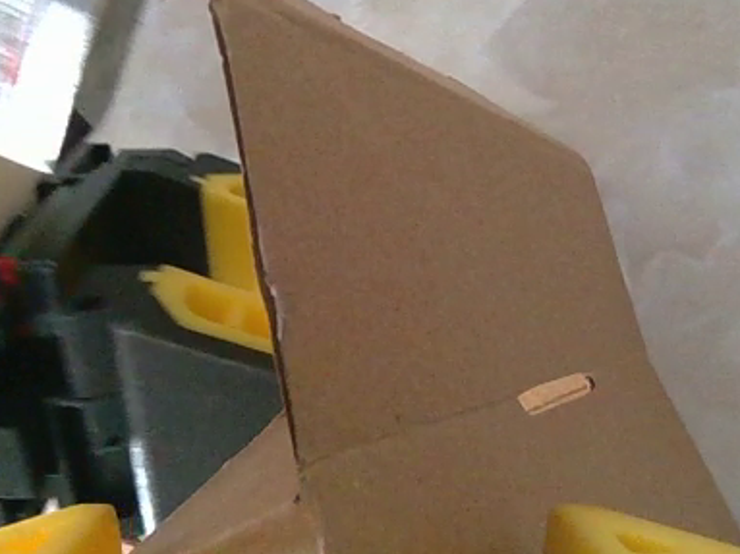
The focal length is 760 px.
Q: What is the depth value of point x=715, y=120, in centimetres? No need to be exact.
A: 19 cm or so.
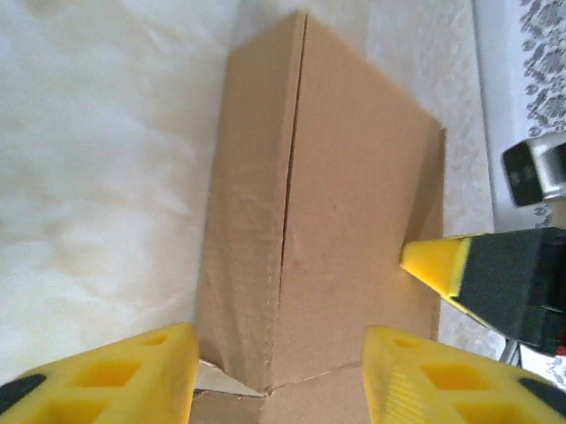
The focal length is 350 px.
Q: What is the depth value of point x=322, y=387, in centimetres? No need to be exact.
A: 16 cm or so.
